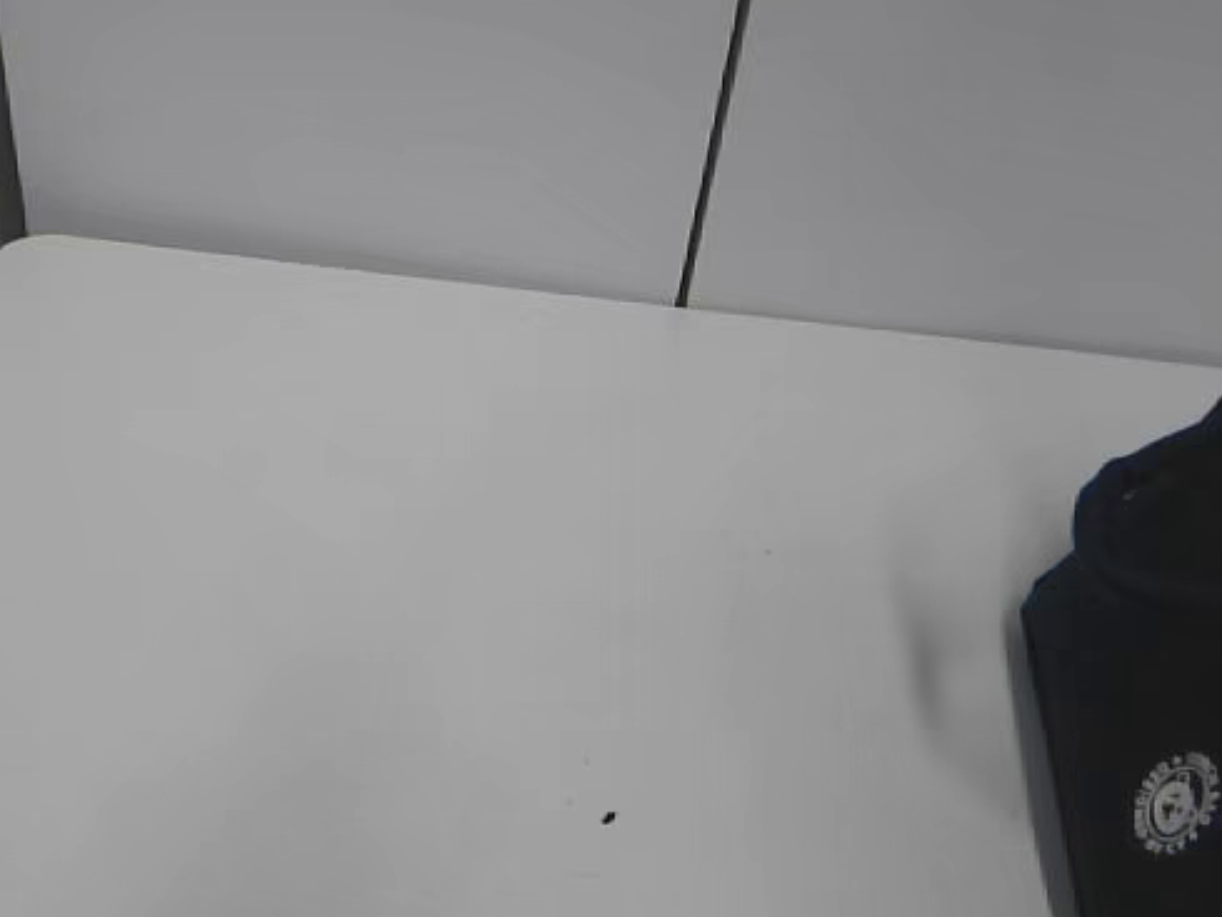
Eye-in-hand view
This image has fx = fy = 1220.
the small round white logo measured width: 2 centimetres
